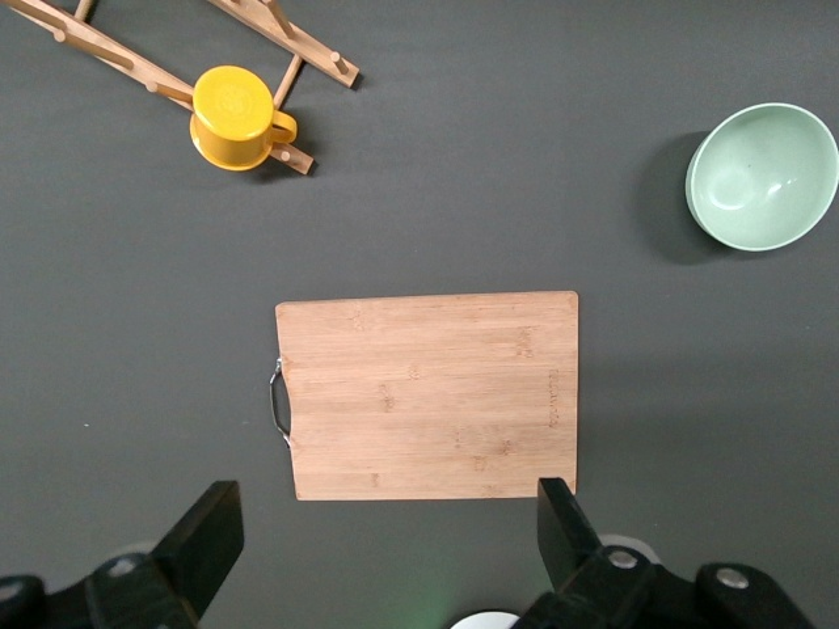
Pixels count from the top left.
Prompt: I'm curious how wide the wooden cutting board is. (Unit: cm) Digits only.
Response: 32.6

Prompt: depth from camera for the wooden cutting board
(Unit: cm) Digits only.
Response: 57.3

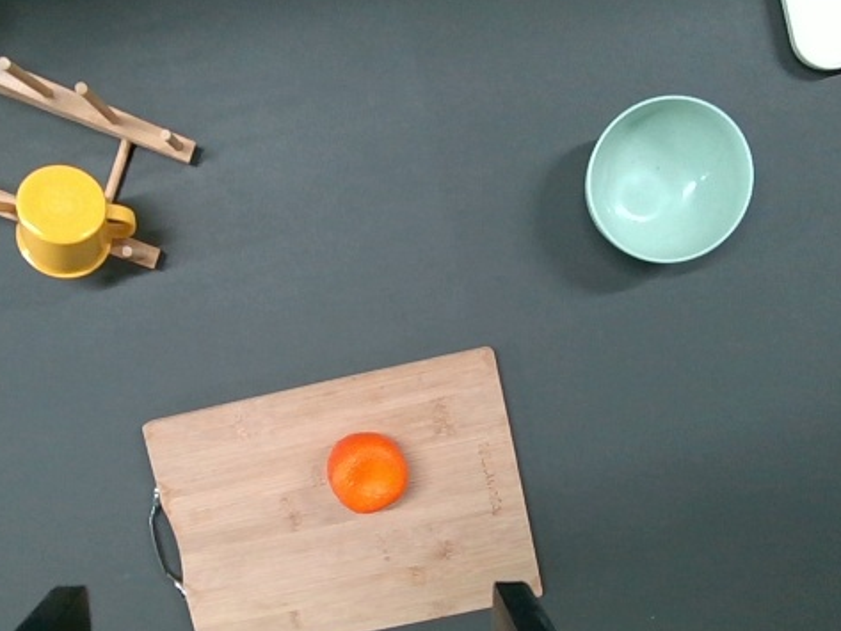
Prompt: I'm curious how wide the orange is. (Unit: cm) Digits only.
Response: 7.1

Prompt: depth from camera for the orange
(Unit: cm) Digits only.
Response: 58.0

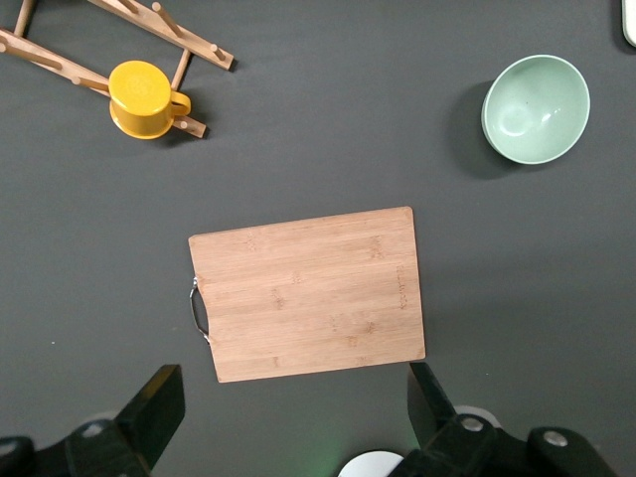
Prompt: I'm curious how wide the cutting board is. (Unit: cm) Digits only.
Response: 32.8

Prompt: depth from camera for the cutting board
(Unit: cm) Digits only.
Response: 58.1

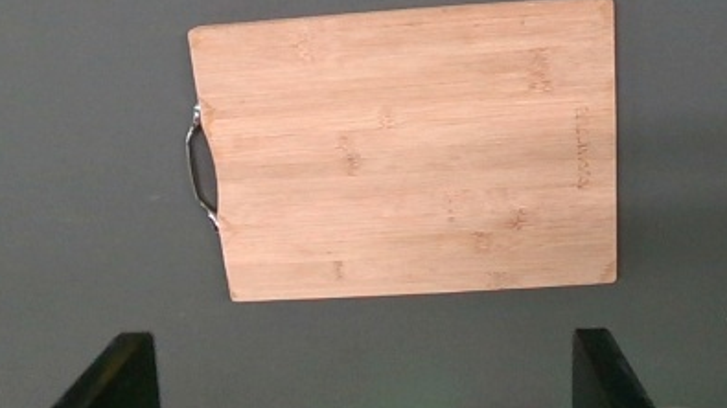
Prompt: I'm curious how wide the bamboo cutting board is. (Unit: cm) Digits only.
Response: 32.6

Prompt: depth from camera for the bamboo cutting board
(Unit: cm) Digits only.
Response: 57.5

